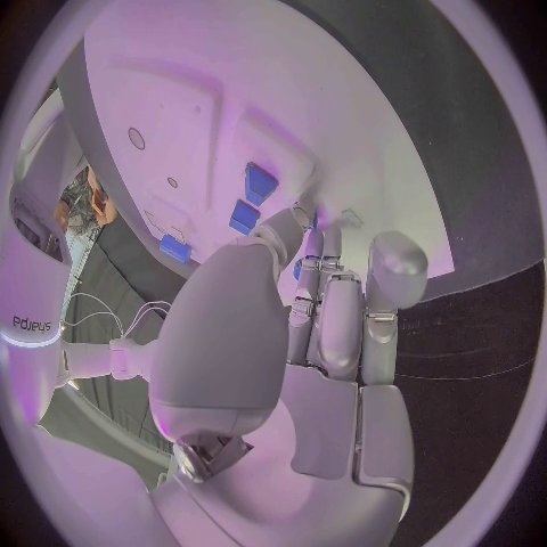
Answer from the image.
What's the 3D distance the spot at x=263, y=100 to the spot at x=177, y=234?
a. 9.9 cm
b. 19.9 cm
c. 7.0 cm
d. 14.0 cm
b
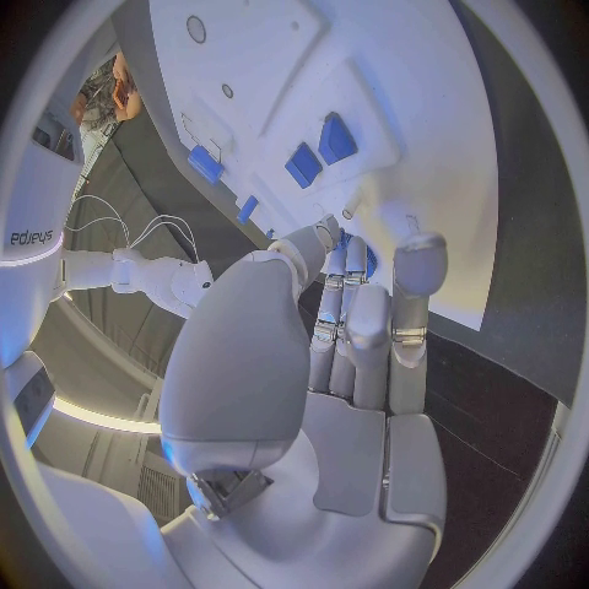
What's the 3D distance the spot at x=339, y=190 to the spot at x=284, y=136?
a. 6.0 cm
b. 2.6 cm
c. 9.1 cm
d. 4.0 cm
a
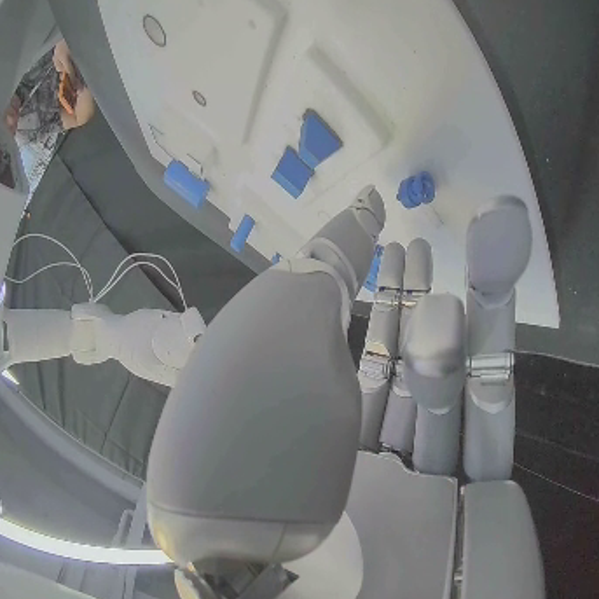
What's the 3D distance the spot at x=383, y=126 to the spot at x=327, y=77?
3.2 cm
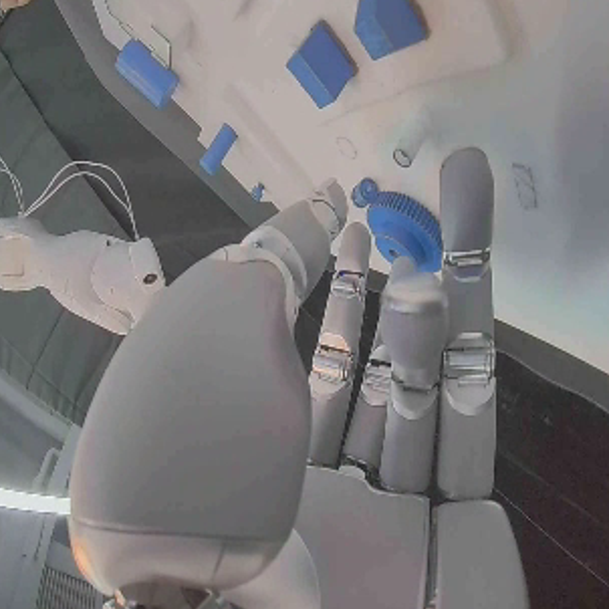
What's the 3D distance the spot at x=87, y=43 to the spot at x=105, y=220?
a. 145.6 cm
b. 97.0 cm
b
